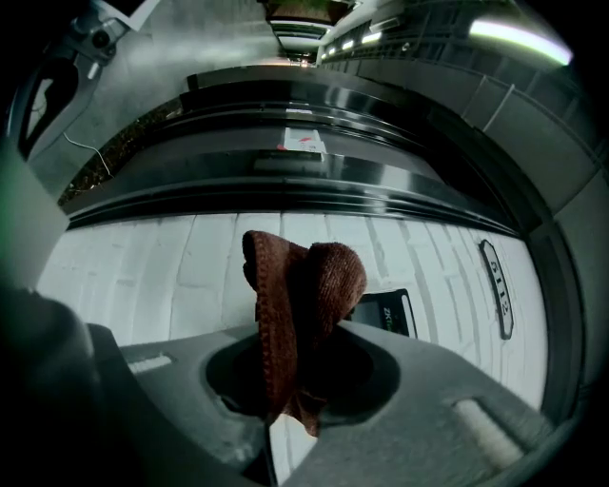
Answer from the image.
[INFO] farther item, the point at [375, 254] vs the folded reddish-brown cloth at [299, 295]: The point at [375, 254]
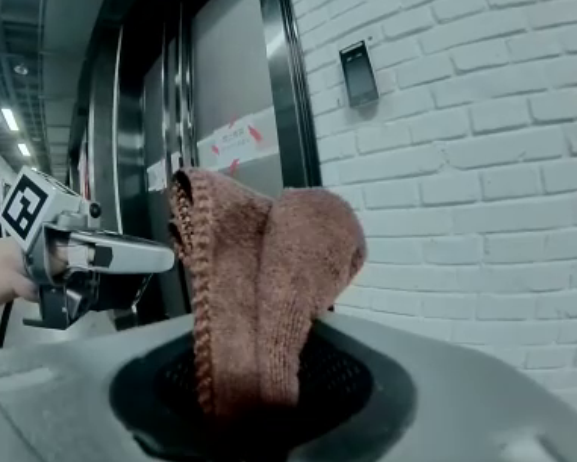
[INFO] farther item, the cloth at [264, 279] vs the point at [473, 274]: The point at [473, 274]
